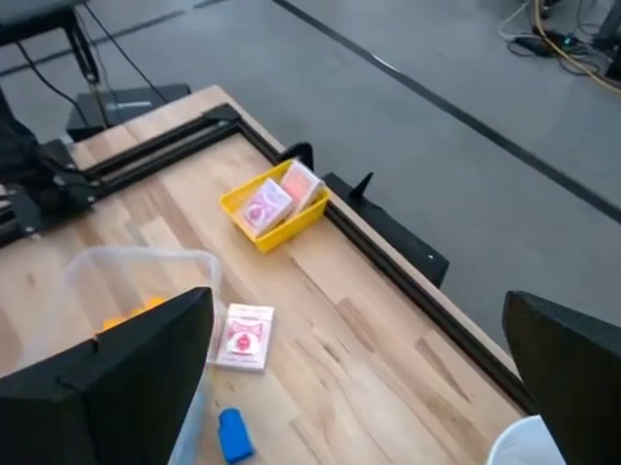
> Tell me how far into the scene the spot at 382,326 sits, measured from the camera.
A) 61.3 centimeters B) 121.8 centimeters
A
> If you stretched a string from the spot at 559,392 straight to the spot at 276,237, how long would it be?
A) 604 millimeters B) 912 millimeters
A
